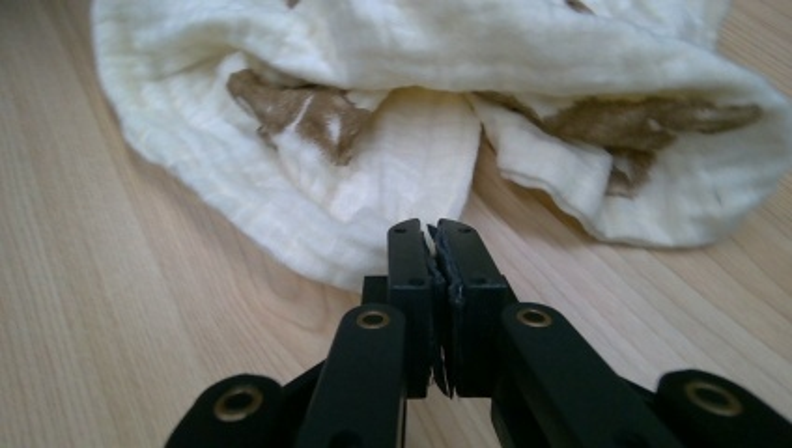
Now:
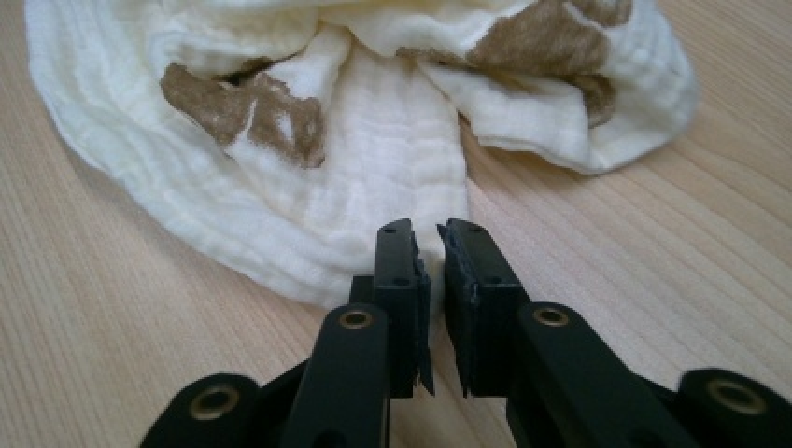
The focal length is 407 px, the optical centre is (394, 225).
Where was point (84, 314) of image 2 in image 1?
out of view
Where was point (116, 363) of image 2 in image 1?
out of view
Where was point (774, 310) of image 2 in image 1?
out of view
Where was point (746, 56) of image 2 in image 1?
out of view
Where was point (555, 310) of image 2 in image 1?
on the gripper
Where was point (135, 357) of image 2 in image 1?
out of view
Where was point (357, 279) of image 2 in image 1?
on the gripper
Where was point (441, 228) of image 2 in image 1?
on the gripper
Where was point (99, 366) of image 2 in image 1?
out of view
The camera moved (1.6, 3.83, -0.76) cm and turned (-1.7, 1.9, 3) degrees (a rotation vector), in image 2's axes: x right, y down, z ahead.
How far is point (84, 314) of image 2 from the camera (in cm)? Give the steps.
In image 1: out of view, so can't triangulate
Depth ≈ 12.0 cm
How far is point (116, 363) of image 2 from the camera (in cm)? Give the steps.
In image 1: out of view, so can't triangulate
Depth ≈ 11.4 cm
